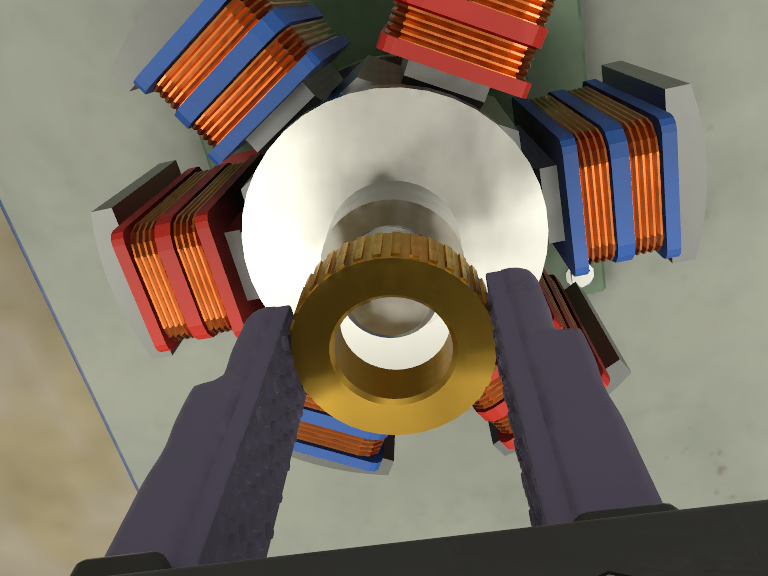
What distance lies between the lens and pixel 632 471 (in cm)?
8.4

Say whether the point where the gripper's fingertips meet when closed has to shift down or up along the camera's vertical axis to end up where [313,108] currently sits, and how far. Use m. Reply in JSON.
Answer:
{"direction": "up", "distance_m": 0.059}

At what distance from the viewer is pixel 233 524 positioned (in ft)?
0.323

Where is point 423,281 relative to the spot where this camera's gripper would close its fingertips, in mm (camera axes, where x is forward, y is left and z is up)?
(-18, -6, 10)

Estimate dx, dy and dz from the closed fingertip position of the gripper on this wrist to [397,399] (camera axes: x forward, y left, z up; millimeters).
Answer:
(-4, -1, -16)

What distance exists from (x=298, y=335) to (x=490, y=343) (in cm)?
4.1

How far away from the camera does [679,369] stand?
0.349 metres

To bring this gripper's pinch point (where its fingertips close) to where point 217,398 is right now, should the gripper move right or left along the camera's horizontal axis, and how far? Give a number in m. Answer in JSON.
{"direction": "left", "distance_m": 0.032}

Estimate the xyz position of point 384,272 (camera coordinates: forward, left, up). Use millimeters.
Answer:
(134, 0, 3)

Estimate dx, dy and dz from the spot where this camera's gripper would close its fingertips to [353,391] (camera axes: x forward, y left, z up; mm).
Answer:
(-5, 9, -14)

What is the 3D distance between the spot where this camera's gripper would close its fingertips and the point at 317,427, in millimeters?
88

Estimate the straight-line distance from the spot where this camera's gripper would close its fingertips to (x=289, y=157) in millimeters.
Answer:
66

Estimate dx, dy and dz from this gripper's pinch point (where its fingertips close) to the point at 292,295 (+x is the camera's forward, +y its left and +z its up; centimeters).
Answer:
(5.6, 3.1, 0.6)

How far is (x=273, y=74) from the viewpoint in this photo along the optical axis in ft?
0.585

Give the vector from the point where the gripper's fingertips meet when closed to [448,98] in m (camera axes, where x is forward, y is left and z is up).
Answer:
(0.029, -0.015, 0.060)

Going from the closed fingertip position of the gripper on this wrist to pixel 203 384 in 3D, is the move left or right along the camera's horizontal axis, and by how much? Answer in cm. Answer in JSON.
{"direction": "left", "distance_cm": 3.6}

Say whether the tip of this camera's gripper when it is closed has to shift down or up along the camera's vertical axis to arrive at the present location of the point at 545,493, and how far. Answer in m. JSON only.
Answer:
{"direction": "down", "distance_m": 0.017}

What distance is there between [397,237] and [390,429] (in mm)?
44

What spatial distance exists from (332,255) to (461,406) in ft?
0.144

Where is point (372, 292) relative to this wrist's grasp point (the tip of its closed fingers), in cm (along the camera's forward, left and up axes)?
(-1.6, 0.5, 0.8)
